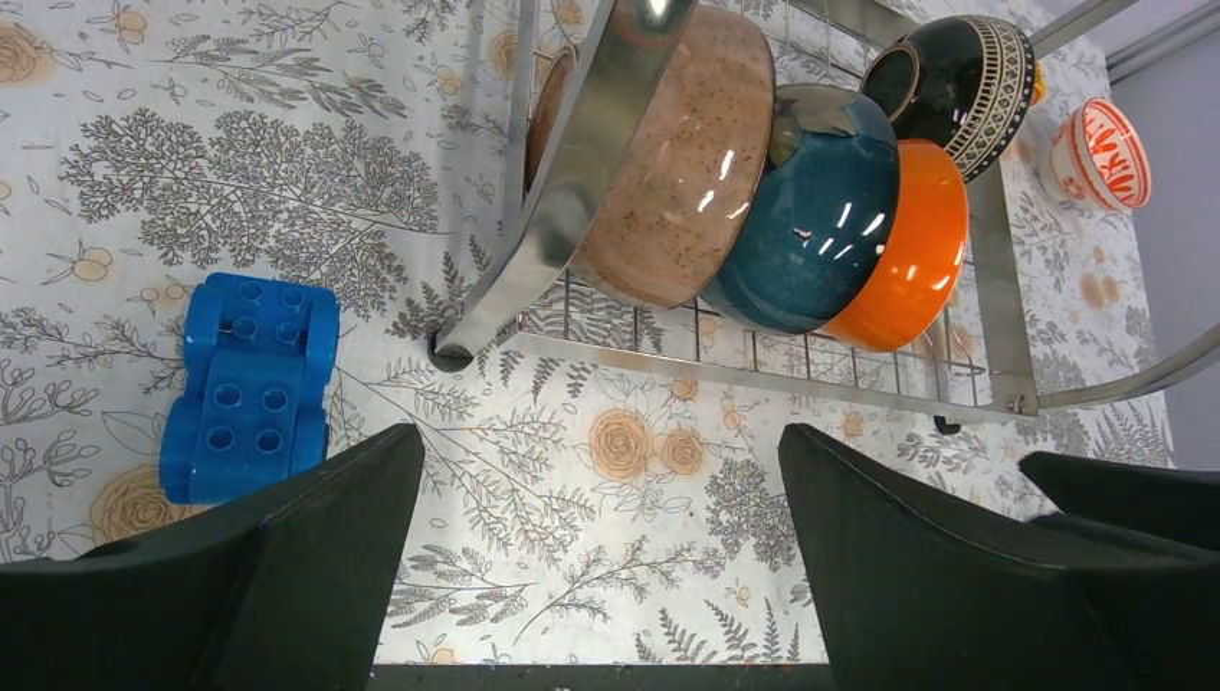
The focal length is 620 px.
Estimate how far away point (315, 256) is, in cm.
29.4
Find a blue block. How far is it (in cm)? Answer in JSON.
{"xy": [248, 432], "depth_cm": 23.3}
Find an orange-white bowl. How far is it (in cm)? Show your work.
Position in the image: (899, 301)
Opposite edges: (871, 350), (950, 156)
Size in pixels = √((950 - 871)² + (350 - 156)²) = 209 px
Actual size ≈ 10.0 cm
Distance = focal length × actual size / size in pixels = 620 × 10.0 / 209 = 29.7 cm
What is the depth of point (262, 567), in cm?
8.0
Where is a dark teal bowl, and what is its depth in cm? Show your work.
Position in the image: (802, 259)
Opposite edges: (770, 330), (858, 94)
Size in pixels = √((858 - 770)² + (330 - 94)²) = 252 px
Actual size ≈ 11.0 cm
Distance = focal length × actual size / size in pixels = 620 × 11.0 / 252 = 27.1 cm
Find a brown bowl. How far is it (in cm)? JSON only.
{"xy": [671, 215], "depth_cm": 22.1}
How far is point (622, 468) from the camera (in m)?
0.343
